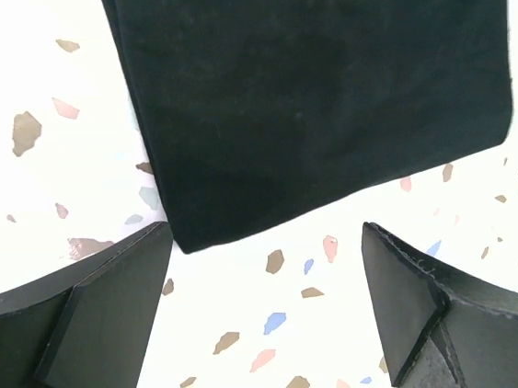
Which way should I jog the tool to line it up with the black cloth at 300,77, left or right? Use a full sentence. In the photo, the black cloth at 300,77 is found to the right of the gripper.
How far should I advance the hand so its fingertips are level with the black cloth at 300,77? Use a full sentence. Depth-wise, along the approach, the black cloth at 300,77 lies in front of the fingers by 9cm.
